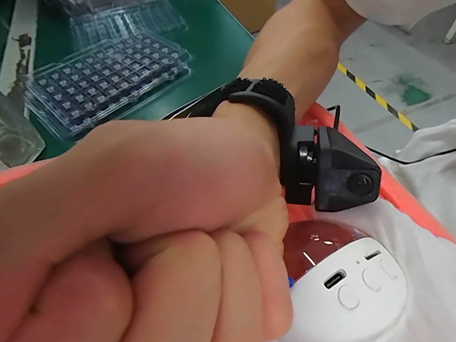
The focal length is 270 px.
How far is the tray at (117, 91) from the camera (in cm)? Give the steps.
Edge pixels: (38, 119), (179, 44)
Physical size ~ 19.2 cm
Size in pixels = sqrt((179 - 38)**2 + (119 - 44)**2) = 160 px
Depth = focal length * physical size / size in pixels = 270 * 19.2 / 160 = 32.4 cm
